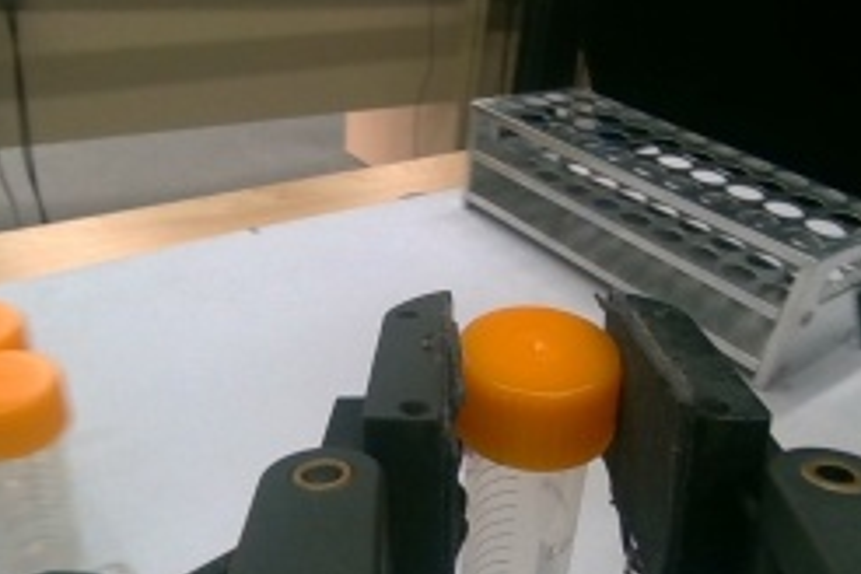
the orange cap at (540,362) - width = 1.9 centimeters
